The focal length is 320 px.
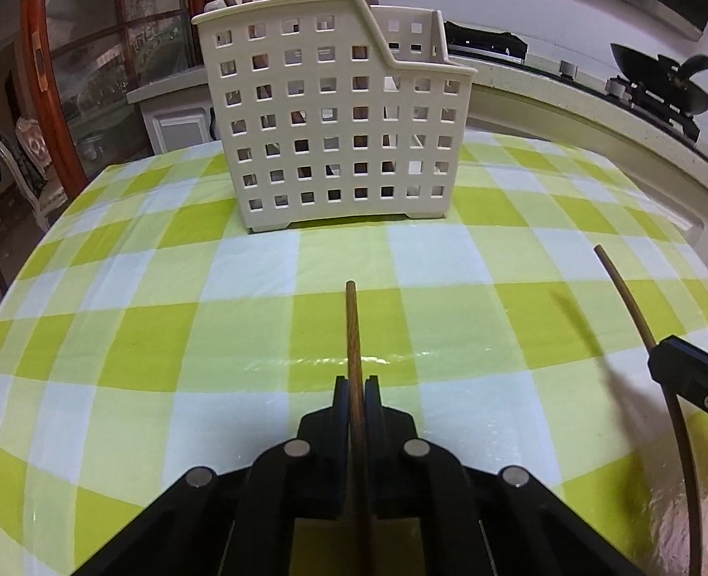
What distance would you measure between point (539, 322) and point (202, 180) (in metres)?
0.31

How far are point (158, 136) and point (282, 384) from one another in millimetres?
997

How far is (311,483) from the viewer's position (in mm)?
66

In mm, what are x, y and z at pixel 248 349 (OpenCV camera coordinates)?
(-51, 29, 146)

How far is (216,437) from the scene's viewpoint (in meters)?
0.12

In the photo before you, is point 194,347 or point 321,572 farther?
point 194,347

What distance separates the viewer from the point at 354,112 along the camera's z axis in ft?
0.52

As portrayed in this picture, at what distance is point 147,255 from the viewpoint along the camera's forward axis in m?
0.20

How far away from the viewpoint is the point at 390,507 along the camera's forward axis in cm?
6.2

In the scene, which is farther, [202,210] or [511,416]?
[202,210]

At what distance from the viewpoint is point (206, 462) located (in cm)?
10.7

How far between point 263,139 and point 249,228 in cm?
7.2

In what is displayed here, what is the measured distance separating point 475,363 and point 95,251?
306 mm

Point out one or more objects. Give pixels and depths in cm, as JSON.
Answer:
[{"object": "white basket", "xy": [330, 124], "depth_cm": 16.0}, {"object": "brown chopstick", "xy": [352, 331], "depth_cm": 14.5}]

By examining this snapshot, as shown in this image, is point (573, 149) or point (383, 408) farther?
point (573, 149)

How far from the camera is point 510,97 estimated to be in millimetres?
388

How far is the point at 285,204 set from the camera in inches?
7.82

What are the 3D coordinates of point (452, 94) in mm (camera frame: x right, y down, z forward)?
(55, -110, 149)
